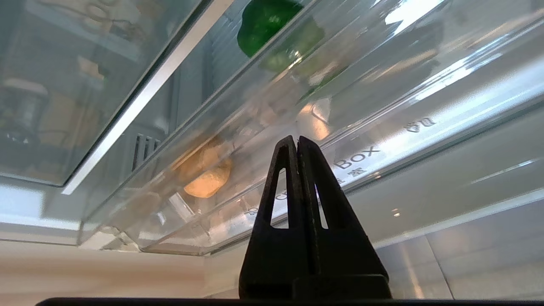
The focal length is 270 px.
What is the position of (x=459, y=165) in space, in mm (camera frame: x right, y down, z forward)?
(163, 11, 240)

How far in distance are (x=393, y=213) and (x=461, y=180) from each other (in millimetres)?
64

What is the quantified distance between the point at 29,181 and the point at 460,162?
403 mm

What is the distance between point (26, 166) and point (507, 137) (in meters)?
0.420

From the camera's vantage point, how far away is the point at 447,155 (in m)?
0.248

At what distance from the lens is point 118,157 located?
34.5cm

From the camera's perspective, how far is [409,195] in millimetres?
260

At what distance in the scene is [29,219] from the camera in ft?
0.954

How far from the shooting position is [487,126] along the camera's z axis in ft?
0.764

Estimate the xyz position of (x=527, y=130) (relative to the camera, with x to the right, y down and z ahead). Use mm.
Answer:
(201, -18, 216)

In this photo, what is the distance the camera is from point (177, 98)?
422mm

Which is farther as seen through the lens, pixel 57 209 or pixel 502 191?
pixel 57 209

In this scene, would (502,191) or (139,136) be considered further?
(139,136)

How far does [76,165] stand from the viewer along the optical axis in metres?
0.264

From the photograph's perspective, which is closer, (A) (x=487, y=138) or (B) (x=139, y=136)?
(A) (x=487, y=138)

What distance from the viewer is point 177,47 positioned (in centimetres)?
16.7

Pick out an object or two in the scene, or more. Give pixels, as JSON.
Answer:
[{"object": "tan potato", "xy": [205, 174]}, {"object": "green pepper", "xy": [263, 21]}]

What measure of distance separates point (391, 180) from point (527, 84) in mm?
128
